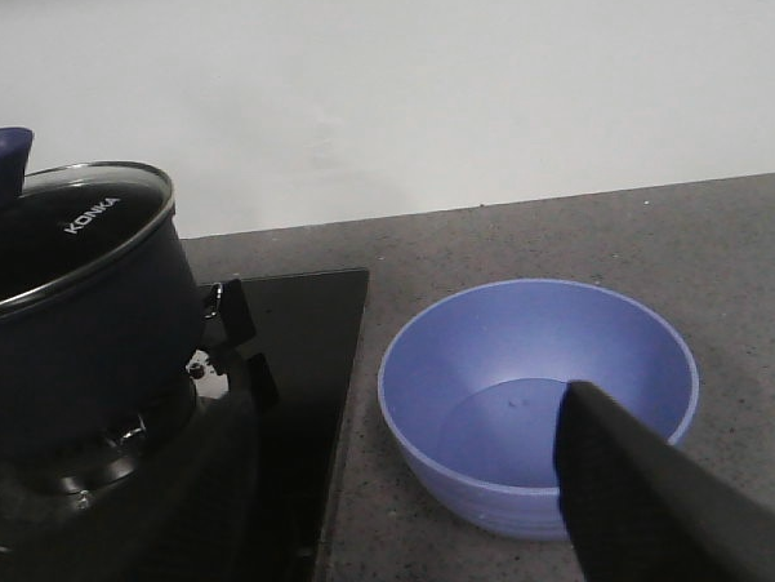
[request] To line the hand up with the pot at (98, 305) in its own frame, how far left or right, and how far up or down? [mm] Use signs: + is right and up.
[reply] -143, -53
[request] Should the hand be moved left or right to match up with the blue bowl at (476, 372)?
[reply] right
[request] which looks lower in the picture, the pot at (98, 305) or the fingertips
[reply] the fingertips
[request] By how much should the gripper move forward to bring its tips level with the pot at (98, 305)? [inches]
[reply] 6.8
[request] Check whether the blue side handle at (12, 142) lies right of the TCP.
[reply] no
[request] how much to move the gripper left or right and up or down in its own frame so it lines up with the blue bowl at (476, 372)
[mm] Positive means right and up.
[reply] 42, -127
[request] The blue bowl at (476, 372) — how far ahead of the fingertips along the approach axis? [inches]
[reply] 9.2
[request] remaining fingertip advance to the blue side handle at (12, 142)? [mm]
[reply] 227
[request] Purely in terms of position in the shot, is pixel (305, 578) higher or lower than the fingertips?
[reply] lower
